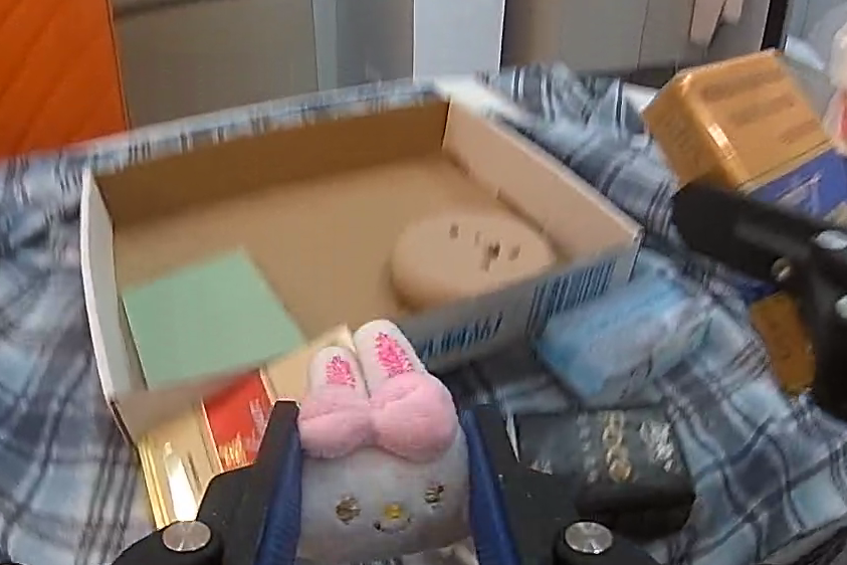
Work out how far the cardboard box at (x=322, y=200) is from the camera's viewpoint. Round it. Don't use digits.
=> Fifteen inches.
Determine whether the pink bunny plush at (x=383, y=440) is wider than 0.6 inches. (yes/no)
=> Yes.
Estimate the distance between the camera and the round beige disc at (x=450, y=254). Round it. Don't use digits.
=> Twelve inches.
